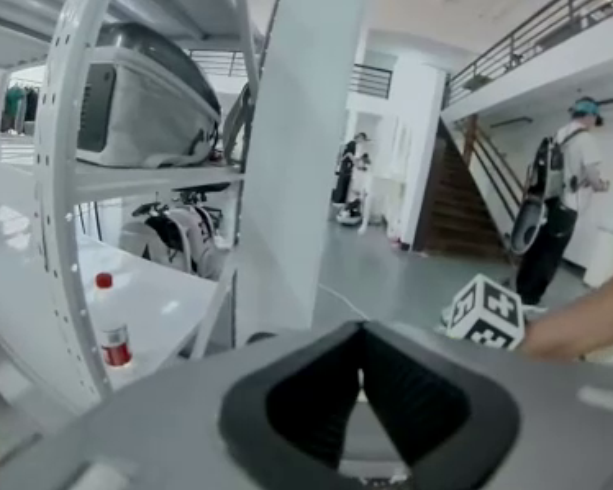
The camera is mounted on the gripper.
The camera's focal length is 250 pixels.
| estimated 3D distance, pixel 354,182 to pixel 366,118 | 279.4 cm |
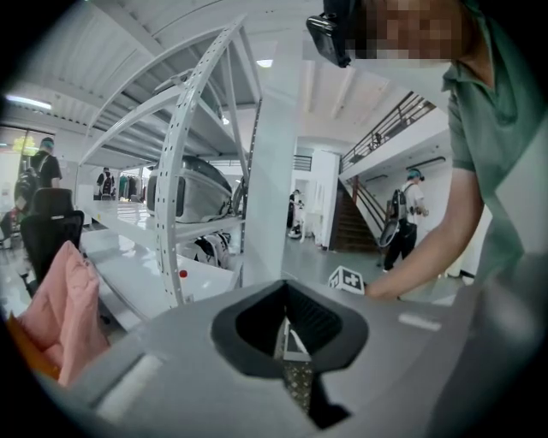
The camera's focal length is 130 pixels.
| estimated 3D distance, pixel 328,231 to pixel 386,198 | 341.2 cm |
